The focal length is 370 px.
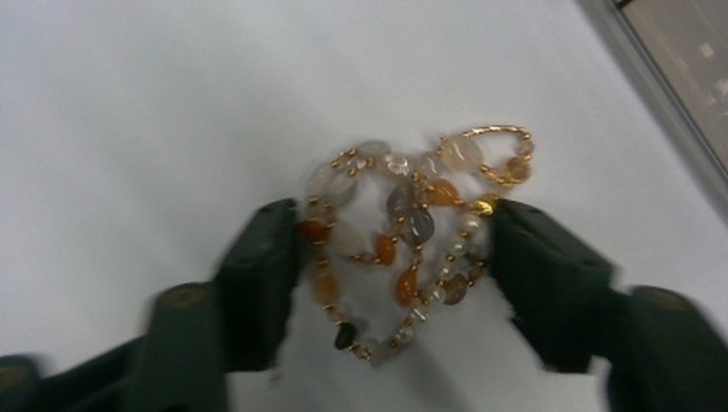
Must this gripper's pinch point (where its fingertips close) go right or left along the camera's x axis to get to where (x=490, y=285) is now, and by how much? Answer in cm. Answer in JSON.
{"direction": "right", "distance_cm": 2.8}

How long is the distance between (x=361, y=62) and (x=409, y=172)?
34 mm

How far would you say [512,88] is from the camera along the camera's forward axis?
105 mm

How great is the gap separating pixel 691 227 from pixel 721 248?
11 mm

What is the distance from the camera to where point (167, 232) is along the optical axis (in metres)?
0.107

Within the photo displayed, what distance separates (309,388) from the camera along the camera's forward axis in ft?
0.358

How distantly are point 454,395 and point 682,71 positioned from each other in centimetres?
11.1

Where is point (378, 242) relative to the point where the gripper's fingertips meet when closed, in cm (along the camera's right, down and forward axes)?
(-0.5, 0.4, -0.7)

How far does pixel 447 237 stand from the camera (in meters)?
0.106

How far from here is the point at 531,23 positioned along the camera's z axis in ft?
0.342

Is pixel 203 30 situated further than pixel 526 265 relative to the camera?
Yes

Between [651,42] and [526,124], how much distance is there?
4.0 centimetres

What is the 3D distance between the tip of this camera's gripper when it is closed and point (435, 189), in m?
0.017

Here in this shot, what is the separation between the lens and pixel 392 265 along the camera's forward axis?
0.106 metres

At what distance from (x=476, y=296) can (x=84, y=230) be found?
0.115 m

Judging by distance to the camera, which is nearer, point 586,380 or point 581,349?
point 581,349

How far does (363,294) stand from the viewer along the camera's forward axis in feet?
0.351

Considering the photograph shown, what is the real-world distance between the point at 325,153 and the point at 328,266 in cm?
3.2

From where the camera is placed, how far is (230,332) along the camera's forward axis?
0.220ft

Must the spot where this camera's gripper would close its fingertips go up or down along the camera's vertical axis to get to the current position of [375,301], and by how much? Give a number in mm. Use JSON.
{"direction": "down", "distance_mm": 21}

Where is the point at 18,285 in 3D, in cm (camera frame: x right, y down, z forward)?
(-10.1, 2.4, 10.9)

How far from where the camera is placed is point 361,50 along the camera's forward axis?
0.105 meters

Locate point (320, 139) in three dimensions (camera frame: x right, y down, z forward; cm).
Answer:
(-1.2, -1.9, 10.6)

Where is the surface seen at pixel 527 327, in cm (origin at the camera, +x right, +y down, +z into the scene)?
(3.3, 2.5, 7.5)

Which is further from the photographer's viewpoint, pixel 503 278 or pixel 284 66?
pixel 284 66
